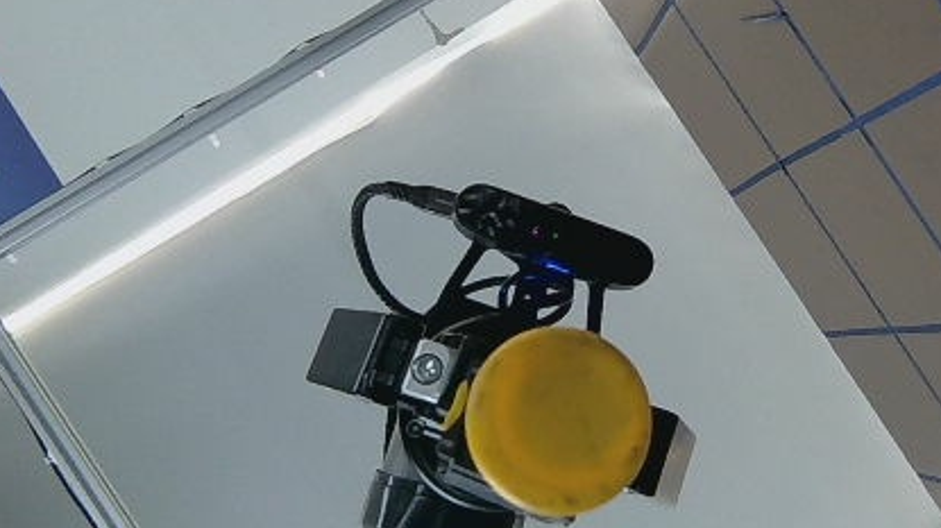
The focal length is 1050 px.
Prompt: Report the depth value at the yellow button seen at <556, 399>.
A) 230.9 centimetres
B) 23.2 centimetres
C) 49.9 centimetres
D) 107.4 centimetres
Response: B)

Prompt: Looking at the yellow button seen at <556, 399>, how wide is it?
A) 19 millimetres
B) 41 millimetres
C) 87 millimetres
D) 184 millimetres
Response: B)

